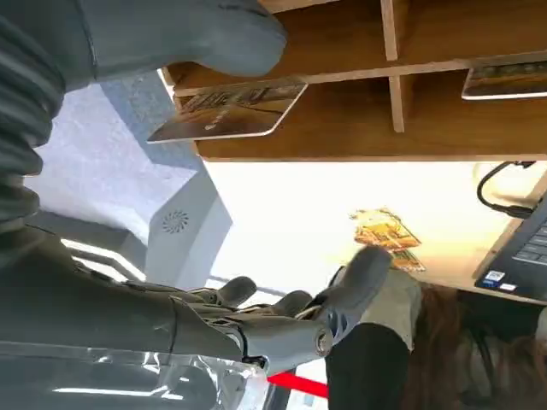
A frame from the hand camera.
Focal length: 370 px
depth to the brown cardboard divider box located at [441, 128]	0.139 metres
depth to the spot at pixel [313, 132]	0.163 metres
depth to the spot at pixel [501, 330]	0.557 metres
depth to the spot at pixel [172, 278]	1.184 metres
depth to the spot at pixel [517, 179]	0.323 metres
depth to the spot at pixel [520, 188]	0.331 metres
